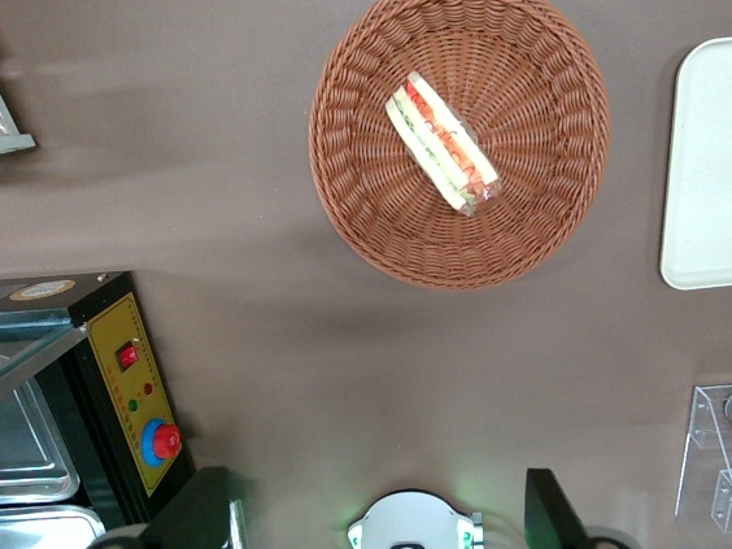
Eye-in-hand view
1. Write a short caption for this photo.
A sandwich lies in a round wicker basket on a grey-brown surface, with a black and yellow appliance nearby.
2. In the wrist camera, up or down from the end effector centerline, how far is the round reddish-brown wicker basket at pixel 377,230? Spell it out.
Up: seventy-eight millimetres.
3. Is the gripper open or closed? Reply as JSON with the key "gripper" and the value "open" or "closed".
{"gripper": "open"}
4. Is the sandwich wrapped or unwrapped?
Wrapped in clear plastic
5. Tell me whether the round reddish-brown wicker basket at pixel 377,230 is left or right of the end effector.
Left.
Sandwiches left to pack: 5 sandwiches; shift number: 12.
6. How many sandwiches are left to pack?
5 sandwiches
7. What move do the gripper fingers need, in their own frame, to reach the sandwich at pixel 444,143? Spell it out.
Right: thirty-seven millimetres, up: one hundred fifty-five millimetres, forward: three hundred seventeen millimetres.
